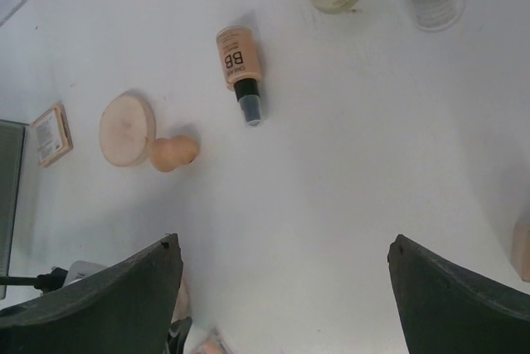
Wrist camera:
> If the robot grabbed the tan bottle at pixel 240,68 when it meant to grab the round peach powder disc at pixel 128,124, did it err to the left or right?
right
> After a quarter turn to the right, which edge would the round peach powder disc be closer to, the top or bottom?
top
